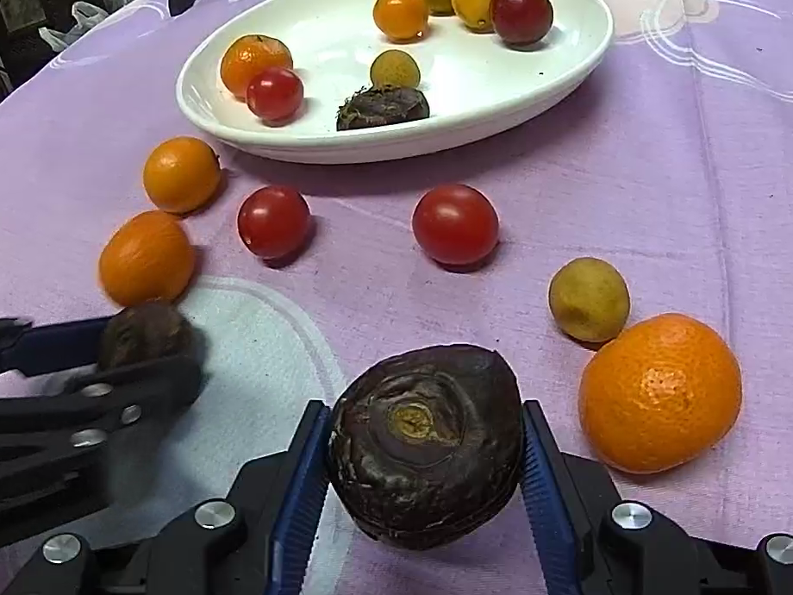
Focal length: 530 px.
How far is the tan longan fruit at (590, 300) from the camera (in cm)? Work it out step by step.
Actual size ≈ 2.7 cm
Endpoints: (560, 331), (619, 271)
Apparent size = √((619 − 560)² + (331 − 271)²) = 84 px
Distance from the camera = focal length × actual size / apparent size = 530 × 2.7 / 84 = 17.0 cm
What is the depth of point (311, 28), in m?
0.355
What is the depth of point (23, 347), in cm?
15.2
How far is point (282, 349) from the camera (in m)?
0.185
